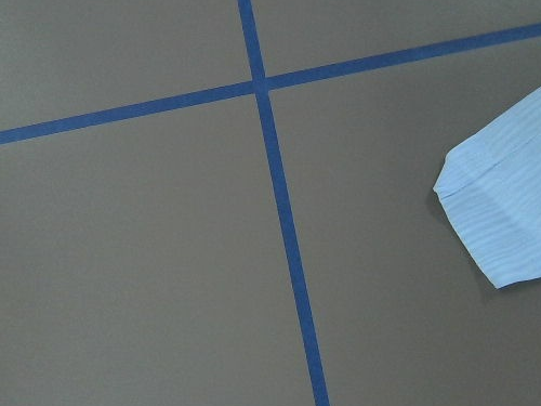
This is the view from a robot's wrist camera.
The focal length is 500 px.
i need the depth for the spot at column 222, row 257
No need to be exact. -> The camera is 37 centimetres from the spot at column 222, row 257.
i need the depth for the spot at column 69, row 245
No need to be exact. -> The camera is 37 centimetres from the spot at column 69, row 245.
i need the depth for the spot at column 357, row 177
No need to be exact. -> The camera is 37 centimetres from the spot at column 357, row 177.
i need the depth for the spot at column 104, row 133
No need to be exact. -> The camera is 38 centimetres from the spot at column 104, row 133.
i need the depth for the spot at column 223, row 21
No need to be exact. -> The camera is 38 centimetres from the spot at column 223, row 21.
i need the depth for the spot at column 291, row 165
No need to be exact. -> The camera is 38 centimetres from the spot at column 291, row 165.
